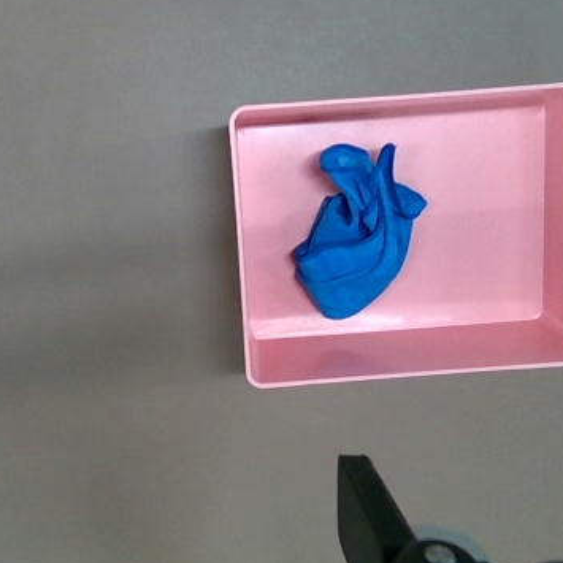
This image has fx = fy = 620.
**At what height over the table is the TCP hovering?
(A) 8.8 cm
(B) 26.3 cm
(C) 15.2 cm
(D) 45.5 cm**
D

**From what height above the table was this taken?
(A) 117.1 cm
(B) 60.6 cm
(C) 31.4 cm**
B

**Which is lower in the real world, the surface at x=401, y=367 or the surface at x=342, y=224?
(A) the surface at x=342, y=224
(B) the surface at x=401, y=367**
A

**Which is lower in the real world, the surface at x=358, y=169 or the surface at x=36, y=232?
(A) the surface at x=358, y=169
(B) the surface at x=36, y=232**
B

